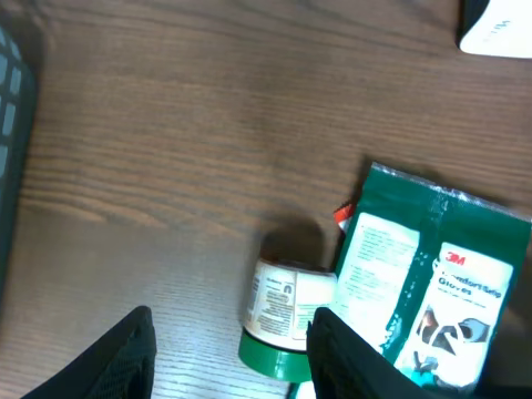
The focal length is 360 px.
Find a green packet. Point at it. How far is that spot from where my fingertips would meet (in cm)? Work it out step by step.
Where the fingertips would meet: pixel (224, 327), depth ≈ 9.5 cm
Green packet: pixel (428, 267), depth ≈ 29.8 cm
Forward = object depth - fingertip depth = 29.8 - 9.5 = 20.3 cm
Right of the fingertips ≈ 16.8 cm
Down from the fingertips ≈ 2.3 cm
Total distance = √(forward² + right² + down²) = √(20.3² + 16.8² + 2.3²) = 26.5 cm
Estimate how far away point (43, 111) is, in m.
0.35
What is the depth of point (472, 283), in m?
0.29
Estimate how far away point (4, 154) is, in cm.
30.1
